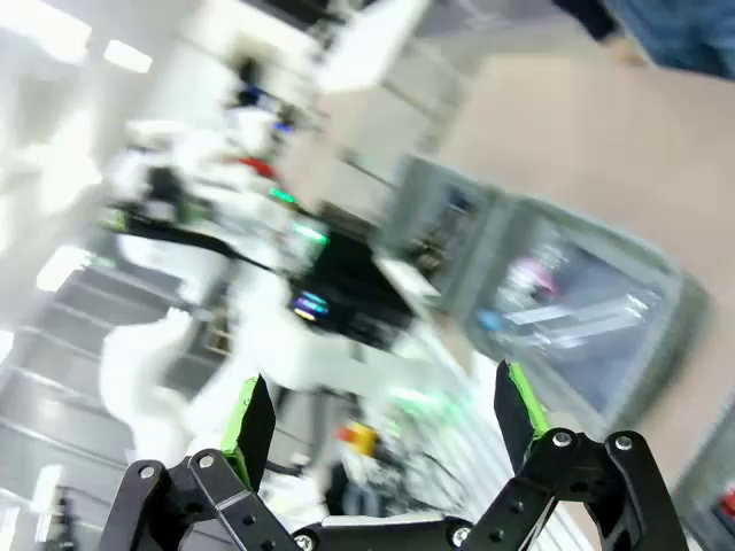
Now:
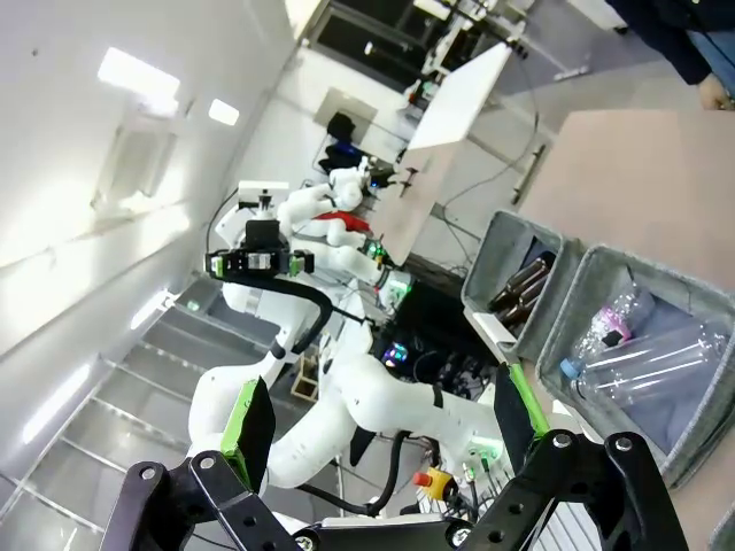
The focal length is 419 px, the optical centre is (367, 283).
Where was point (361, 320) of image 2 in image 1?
[276, 272]
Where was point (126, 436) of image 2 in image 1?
[53, 406]
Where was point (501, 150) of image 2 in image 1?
[415, 98]
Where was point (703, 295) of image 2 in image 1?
[639, 254]
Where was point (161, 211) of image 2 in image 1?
[68, 164]
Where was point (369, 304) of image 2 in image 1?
[282, 255]
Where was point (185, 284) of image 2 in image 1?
[98, 240]
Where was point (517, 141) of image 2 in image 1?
[433, 89]
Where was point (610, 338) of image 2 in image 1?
[537, 293]
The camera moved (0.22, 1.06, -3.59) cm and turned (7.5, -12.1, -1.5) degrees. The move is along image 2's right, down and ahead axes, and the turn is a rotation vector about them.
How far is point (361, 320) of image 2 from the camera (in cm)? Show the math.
Same point in image 1: (276, 272)
Lens distortion: small
Corrected for the turn = (276, 272) rotated by (-7.5, 12.1, 1.5) degrees = (365, 326)
Disparity in y = 326 - 320 = 6 px, too small to triangulate
Estimated depth: about 214.4 cm
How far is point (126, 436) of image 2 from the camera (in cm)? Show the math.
Same point in image 1: (53, 406)
Lens distortion: too large to triangulate
Estimated depth: about 296.1 cm
